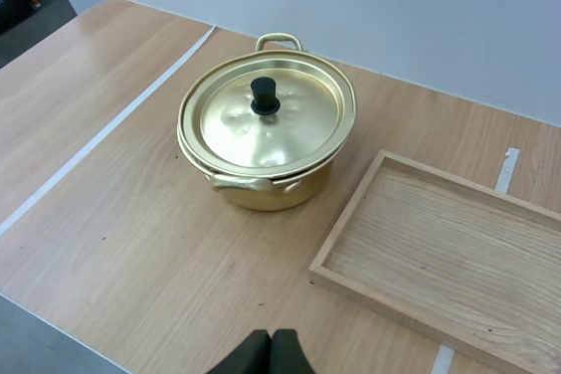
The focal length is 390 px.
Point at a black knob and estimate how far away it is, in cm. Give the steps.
Position in the image: (265, 104)
Edges: (265, 77), (265, 114)
Span in pixels = 114 - 77 = 37 px
Actual span: about 3.3 cm
Distance from the camera = focal length * actual span / span in pixels = 390 * 3.3 / 37 = 34.8 cm
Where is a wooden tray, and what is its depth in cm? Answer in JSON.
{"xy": [520, 285], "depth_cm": 34.2}
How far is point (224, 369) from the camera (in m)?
0.087
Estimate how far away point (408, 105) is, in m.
0.476
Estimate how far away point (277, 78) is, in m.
0.395
